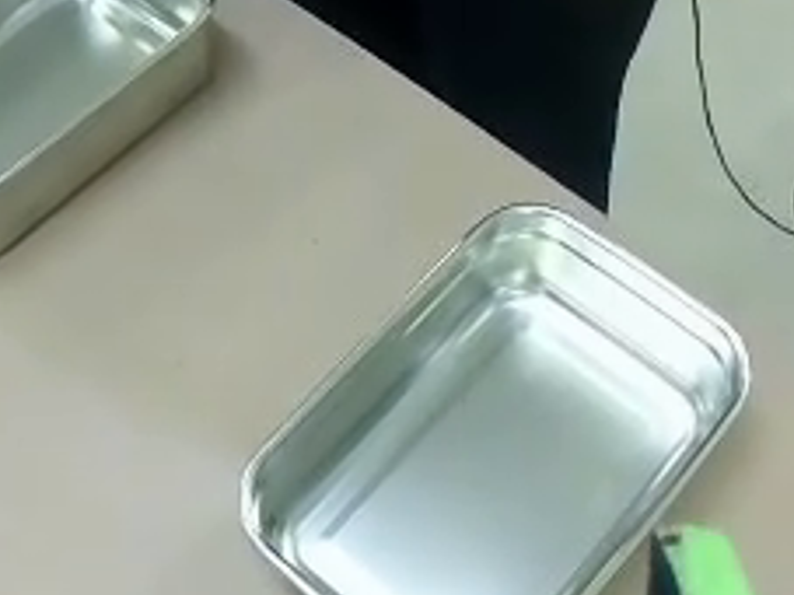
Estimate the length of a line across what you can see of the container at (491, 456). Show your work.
Actual size ≈ 13.0 cm
Edge pixels: (375, 337), (625, 556)
Size in pixels = √((625 − 375)² + (556 − 337)²) = 332 px
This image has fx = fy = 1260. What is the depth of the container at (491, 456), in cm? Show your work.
Depth = focal length × actual size / size in pixels = 1260 × 13.0 / 332 = 49.3 cm
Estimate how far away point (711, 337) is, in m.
0.467
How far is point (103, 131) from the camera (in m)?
0.570
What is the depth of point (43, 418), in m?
0.537
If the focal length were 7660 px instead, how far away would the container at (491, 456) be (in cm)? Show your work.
Depth = focal length × actual size / size in pixels = 7660 × 13.0 / 332 = 299.9 cm
